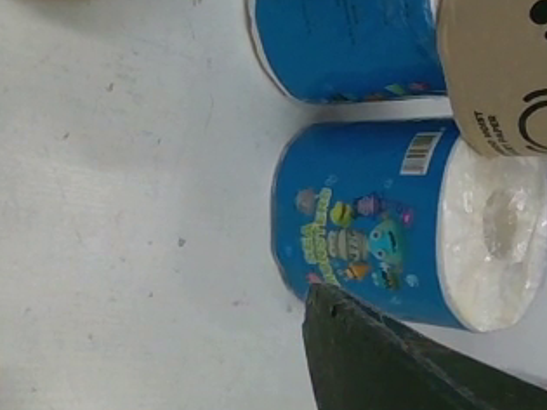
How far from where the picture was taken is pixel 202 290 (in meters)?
0.390

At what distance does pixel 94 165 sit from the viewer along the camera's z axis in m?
0.336

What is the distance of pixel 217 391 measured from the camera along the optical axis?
400 millimetres

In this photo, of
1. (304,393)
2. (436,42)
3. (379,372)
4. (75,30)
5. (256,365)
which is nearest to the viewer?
(379,372)

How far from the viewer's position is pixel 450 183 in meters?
0.367

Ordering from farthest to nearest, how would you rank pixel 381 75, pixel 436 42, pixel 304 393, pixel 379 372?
pixel 304 393, pixel 381 75, pixel 436 42, pixel 379 372

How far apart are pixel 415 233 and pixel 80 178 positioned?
0.515 feet

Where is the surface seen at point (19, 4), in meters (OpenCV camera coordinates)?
(-0.106, -0.085, 0.304)

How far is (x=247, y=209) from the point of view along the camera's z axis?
1.360ft

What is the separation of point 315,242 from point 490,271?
0.276 ft

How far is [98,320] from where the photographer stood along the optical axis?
33.9 centimetres

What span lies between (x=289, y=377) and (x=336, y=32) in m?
0.195

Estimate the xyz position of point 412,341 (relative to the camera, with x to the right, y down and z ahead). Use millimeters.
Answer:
(19, 20, 115)

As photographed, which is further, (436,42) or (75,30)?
(436,42)

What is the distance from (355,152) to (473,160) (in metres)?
0.057

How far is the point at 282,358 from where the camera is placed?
17.29 inches

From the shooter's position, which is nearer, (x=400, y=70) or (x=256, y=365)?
(x=400, y=70)

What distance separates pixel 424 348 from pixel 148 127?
0.875 ft

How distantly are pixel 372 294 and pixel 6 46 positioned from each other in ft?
0.715

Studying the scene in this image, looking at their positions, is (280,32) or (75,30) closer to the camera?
(75,30)

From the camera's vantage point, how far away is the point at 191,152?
15.04 inches

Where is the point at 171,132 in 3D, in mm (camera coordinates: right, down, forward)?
(-51, -36, 371)

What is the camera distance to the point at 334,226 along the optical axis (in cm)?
39.9
